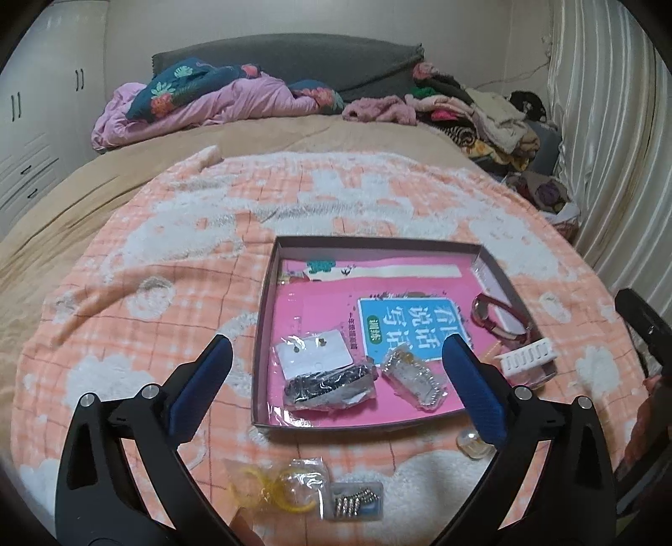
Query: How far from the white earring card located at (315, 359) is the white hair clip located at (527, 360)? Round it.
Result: 0.21 m.
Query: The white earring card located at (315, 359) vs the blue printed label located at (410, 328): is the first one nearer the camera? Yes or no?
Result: Yes.
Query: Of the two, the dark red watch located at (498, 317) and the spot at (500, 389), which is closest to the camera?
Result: The spot at (500, 389).
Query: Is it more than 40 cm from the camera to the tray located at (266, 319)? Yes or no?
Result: No.
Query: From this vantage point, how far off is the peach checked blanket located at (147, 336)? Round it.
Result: 0.23 m.
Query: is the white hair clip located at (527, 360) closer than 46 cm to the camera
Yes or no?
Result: Yes.
